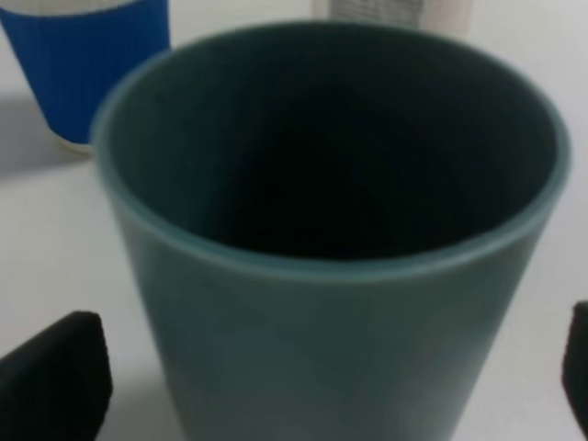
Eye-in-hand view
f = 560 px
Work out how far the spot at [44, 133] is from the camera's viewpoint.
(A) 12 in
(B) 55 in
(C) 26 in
(A)
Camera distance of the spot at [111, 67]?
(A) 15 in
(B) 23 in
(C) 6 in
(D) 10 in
(D)
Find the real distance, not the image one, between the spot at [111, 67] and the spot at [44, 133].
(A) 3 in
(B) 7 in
(A)
